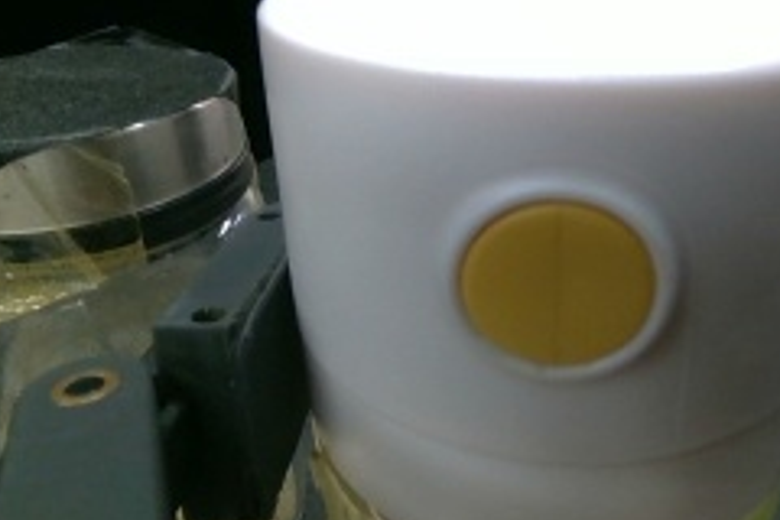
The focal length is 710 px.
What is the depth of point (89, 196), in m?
0.10
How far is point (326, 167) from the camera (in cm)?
6.1
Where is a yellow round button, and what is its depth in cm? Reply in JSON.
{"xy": [560, 277], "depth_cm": 5.6}
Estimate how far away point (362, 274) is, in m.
0.06
